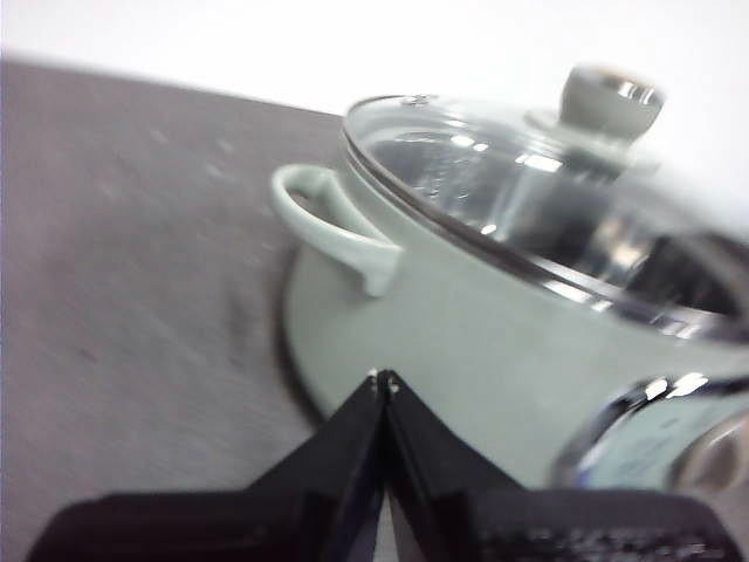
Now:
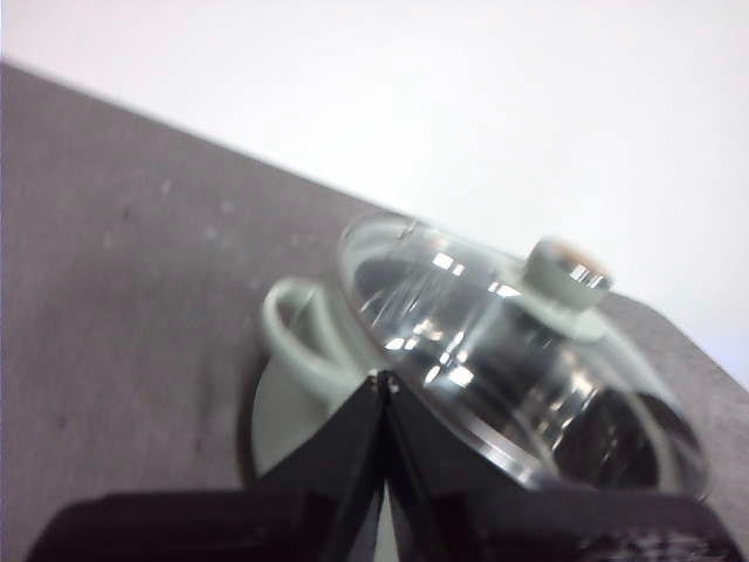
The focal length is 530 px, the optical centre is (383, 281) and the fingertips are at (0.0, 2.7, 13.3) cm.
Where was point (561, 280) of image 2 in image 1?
[608, 100]
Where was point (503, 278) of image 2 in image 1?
[537, 123]
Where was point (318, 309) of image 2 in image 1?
[337, 187]
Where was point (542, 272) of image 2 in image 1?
[583, 97]
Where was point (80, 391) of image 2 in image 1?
[101, 325]
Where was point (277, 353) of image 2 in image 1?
[298, 229]
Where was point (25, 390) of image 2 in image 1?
[42, 331]
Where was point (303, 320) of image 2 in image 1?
[322, 204]
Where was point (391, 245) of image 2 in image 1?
[403, 126]
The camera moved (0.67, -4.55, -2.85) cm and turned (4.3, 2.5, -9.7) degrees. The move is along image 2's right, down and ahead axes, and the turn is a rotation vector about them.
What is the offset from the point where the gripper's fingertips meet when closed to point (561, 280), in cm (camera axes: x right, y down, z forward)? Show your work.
Match in image 1: (608, 100)
Lens distortion: small
With the camera's turn undone = (608, 100) rotated by (-4.3, -2.5, 9.7) degrees = (600, 183)
Parallax in y = 183 - 280 = -97 px
Pixels from centre = 183 - 281 = -98 px
Depth = (focal length * move down - pixels from centre * move ahead) / parallax = (530 * (-4.55) - (-98) * (-2.85)) / (-97) = (-2411.5 - 279.3) / (-97) = -2690.8 / (-97) = 27.7 cm
Right of the camera = (x - centre x) * depth / focal length = (561 - 383) * 27.7 / 530 = 9.3 cm
Down from the camera = (y - centre y) * depth / focal length = (280 - 281) * 27.7 / 530 = -0.1 cm
Offset = (right, down, depth) - fingertips = (9.3, -0.1, 27.7) - (0.0, 2.7, 13.3) = (9.3, -2.8, 14.4) cm
Is that point where the fingertips would close? no
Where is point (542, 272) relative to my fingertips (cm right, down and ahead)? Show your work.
Match in image 1: (583, 97)
Lens distortion: small
With the camera's turn undone = (583, 97) rotated by (-4.3, -2.5, 9.7) degrees = (577, 176)
Parallax in y = 176 - 272 = -96 px
Pixels from centre = 176 - 281 = -105 px
Depth = (focal length * move down - pixels from centre * move ahead) / parallax = (530 * (-4.55) - (-105) * (-2.85)) / (-96) = (-2411.5 - 299.25) / (-96) = -2710.75 / (-96) = 28.2 cm
Right of the camera = (x - centre x) * depth / focal length = (542 - 383) * 28.2 / 530 = 8.5 cm
Down from the camera = (y - centre y) * depth / focal length = (272 - 281) * 28.2 / 530 = -0.5 cm
Offset = (right, down, depth) - fingertips = (8.5, -0.5, 28.2) - (0.0, 2.7, 13.3) = (8.5, -3.2, 14.9) cm
Is that point where the fingertips would close? no
